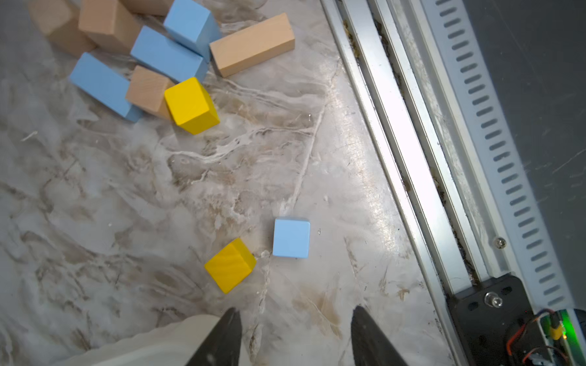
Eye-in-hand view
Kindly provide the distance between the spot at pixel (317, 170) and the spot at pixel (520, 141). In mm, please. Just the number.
202
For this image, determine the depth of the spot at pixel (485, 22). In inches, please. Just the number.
8.6
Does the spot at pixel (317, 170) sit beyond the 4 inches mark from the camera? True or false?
true
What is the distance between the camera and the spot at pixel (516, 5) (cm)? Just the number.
22.0
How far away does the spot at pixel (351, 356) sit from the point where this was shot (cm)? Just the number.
20.8
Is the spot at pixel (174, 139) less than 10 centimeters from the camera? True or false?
false
